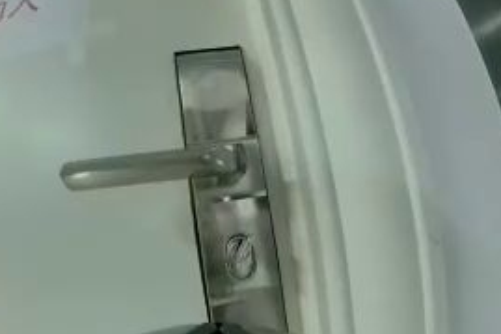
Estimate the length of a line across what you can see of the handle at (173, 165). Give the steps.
Actual span ≈ 13.0 cm
Edge pixels: (62, 180), (243, 156)
Apparent span = √((243 - 62)² + (180 - 156)²) = 183 px
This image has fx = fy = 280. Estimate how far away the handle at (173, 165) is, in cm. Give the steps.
Distance from the camera = focal length · actual span / apparent span = 280 · 13.0 / 183 = 19.9 cm
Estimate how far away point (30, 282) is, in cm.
23.6
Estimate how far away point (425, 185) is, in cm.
21.0
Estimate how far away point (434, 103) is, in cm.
23.0
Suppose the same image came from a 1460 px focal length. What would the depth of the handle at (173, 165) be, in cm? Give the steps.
Distance from the camera = focal length · actual span / apparent span = 1460 · 13.0 / 183 = 103.7 cm
